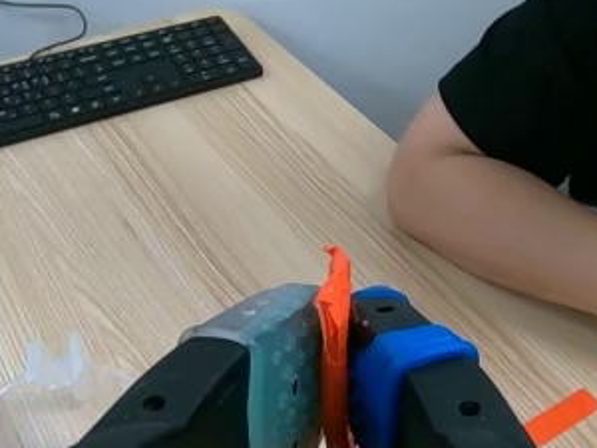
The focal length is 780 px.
Please identify which of the orange tag at pixel [339, 417] and the surface at [108, 359] is nearest the camera. -> The orange tag at pixel [339, 417].
